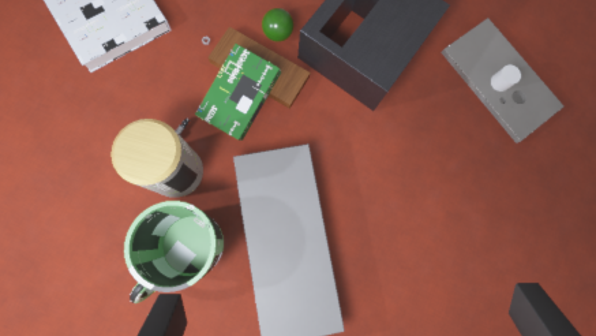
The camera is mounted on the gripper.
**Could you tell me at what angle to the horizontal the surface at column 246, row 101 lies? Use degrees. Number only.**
13

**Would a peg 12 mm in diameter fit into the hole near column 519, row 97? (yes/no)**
yes

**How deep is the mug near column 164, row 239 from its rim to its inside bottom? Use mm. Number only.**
96

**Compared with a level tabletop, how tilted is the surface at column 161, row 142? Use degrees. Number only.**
0

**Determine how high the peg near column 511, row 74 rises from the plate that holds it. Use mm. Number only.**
28

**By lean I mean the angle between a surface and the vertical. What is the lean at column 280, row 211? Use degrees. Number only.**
90

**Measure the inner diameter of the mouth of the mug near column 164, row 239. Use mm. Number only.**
79

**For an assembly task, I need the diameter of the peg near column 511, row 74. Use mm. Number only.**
26

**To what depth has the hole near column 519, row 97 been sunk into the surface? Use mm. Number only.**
9

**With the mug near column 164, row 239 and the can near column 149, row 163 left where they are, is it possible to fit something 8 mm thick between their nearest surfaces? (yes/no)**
yes

